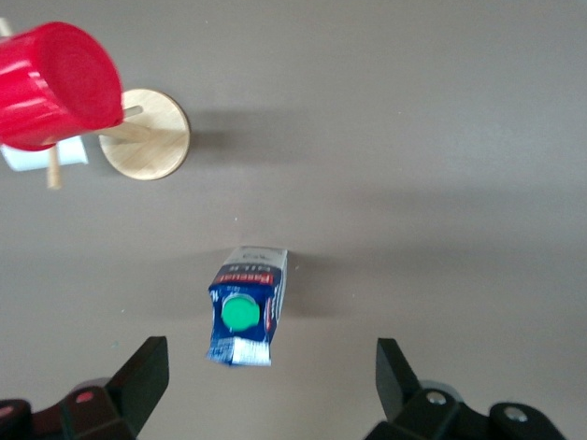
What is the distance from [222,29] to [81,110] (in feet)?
1.054

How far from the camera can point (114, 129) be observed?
1.338 ft

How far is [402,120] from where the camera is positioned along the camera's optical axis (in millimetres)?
506

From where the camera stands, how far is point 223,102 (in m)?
0.506

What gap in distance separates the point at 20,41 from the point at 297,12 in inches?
14.36

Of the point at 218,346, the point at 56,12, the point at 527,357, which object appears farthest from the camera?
the point at 527,357

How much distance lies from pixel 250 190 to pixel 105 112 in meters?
0.282

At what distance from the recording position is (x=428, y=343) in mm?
553

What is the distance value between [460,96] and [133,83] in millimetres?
455

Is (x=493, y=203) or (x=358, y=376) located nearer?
(x=493, y=203)

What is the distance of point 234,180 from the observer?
1.711 feet

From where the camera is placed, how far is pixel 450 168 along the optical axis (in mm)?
515

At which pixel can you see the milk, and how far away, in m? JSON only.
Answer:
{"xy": [246, 307], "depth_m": 0.344}

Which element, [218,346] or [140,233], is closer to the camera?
[218,346]

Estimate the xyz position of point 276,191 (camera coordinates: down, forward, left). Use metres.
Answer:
(-0.040, 0.523, 0.025)

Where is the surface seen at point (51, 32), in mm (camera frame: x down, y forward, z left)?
(-113, 218, 146)

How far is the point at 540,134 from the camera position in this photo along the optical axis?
506 millimetres

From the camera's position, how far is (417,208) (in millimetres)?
524
